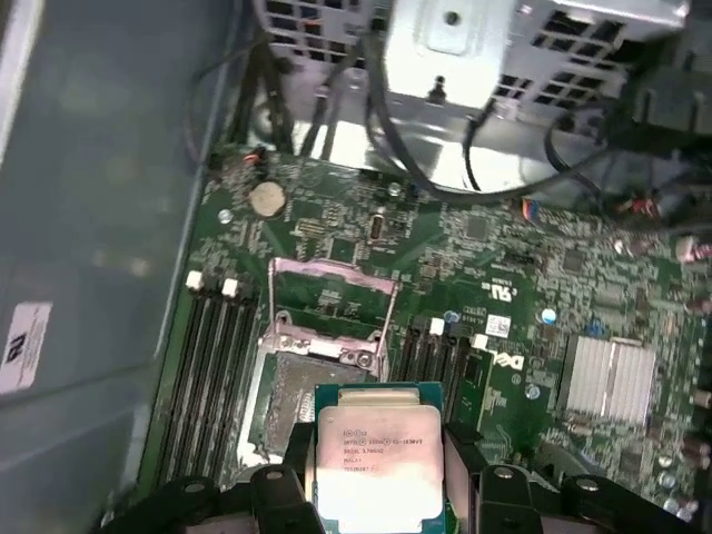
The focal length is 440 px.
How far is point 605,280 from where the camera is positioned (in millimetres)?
253

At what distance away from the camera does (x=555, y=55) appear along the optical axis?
21.8 cm

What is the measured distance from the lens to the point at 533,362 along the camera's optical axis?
251 mm

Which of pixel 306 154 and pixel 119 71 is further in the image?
pixel 306 154

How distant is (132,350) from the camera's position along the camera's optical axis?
8.75 inches

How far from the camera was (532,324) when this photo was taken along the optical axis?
253mm

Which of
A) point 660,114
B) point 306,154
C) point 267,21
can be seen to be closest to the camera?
point 660,114

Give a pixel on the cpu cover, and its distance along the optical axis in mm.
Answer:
(332, 270), 257 mm

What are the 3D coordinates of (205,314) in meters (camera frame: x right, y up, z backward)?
(-0.086, -0.025, -0.255)

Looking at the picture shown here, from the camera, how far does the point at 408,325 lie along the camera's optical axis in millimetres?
254

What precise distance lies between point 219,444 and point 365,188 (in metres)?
0.170

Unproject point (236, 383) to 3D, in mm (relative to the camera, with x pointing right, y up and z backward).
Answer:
(-67, -64, -253)

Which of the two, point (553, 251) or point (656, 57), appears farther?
point (553, 251)

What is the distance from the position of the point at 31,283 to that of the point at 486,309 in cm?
21.4

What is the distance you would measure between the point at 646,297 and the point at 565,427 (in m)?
0.088

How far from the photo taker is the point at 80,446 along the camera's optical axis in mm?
195

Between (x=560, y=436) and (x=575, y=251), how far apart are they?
0.106m

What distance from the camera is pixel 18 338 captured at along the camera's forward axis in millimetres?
145
